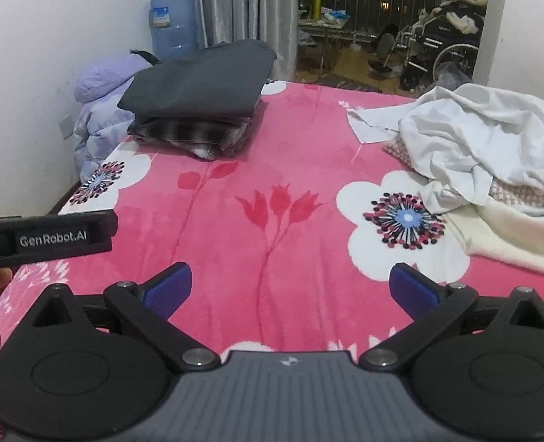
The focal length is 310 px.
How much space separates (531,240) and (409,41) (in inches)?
80.88

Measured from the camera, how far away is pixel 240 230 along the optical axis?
1.456 feet

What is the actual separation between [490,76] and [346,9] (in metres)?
2.117

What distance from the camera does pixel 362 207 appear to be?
1.548 ft

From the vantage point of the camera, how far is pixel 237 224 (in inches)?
17.83

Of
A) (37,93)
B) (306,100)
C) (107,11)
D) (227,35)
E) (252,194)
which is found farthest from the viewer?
(227,35)

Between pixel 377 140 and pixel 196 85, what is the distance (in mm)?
382

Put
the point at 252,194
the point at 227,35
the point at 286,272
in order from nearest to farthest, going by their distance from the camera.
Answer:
the point at 286,272 < the point at 252,194 < the point at 227,35

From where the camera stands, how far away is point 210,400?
47 millimetres

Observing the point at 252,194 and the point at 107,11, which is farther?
the point at 107,11

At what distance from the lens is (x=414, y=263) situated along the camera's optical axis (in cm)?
38.6

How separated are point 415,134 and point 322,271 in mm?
329

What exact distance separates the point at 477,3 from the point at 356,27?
1802 mm

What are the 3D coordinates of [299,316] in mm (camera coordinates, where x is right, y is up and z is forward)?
(31, -112, 347)

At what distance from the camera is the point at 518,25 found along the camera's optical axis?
101.5 centimetres

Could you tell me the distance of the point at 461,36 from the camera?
4.937ft

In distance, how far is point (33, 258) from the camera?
0.331ft

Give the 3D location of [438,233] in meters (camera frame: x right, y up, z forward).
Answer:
(0.251, -0.024, 0.420)

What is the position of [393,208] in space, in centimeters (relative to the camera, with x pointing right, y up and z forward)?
(19.4, 1.8, 46.7)

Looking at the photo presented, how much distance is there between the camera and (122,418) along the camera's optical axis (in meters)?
0.039

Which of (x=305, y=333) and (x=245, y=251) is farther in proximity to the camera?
(x=245, y=251)

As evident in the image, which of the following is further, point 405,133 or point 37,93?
point 37,93

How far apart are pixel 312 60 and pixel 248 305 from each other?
8.296ft
